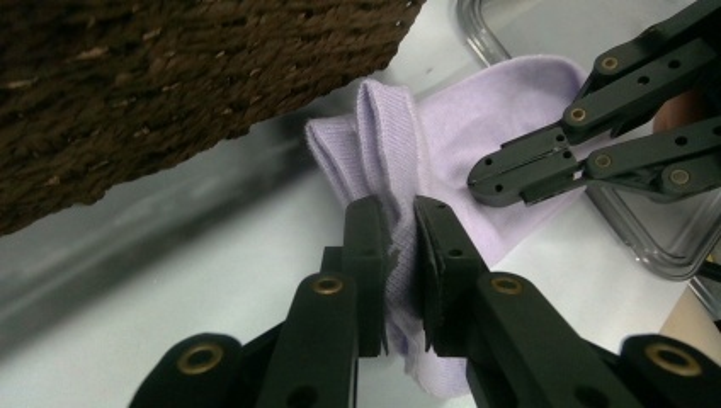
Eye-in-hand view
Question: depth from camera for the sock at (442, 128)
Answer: 16.2 cm or so.

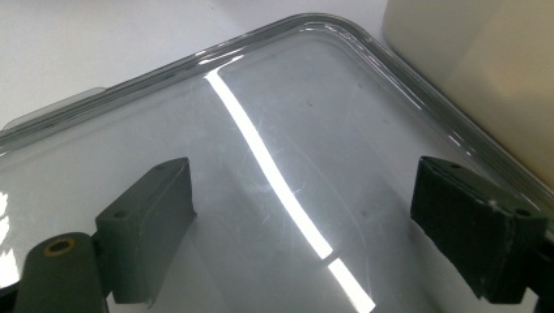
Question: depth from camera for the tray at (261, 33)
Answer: 15.1 cm or so.

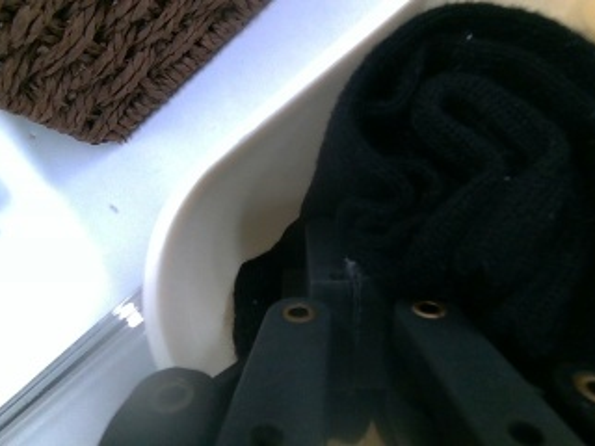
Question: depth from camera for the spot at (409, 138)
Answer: 6.6 cm or so.

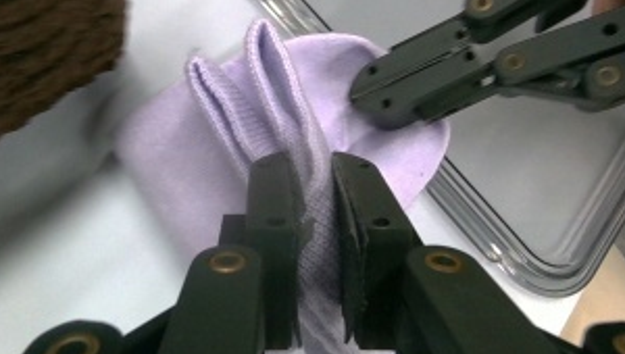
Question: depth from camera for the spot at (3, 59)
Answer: 9.9 cm or so.

